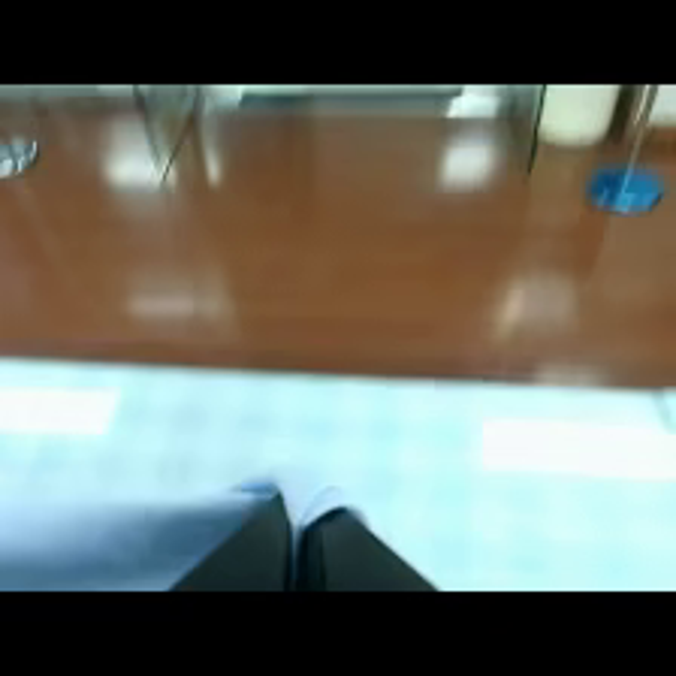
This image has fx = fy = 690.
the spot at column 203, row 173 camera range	1.164m
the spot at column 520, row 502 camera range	0.732m
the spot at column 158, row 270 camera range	1.016m
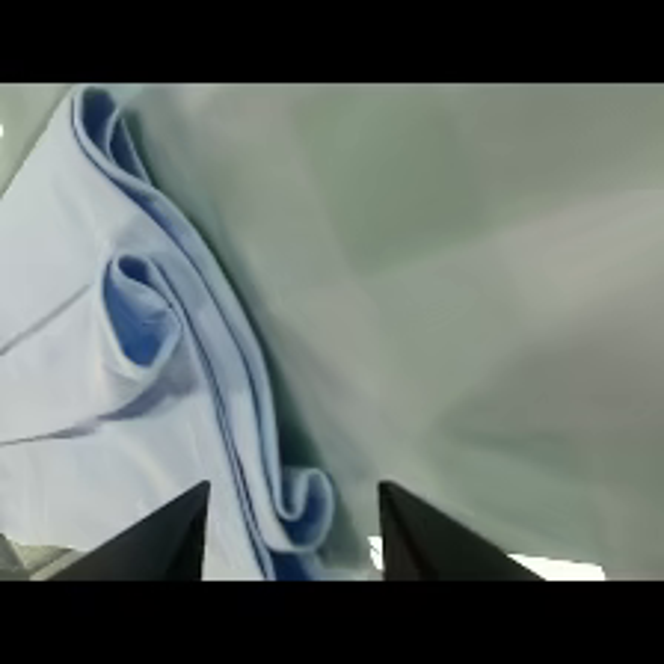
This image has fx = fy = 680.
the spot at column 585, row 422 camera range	0.144m
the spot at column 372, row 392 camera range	0.188m
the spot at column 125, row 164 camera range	0.216m
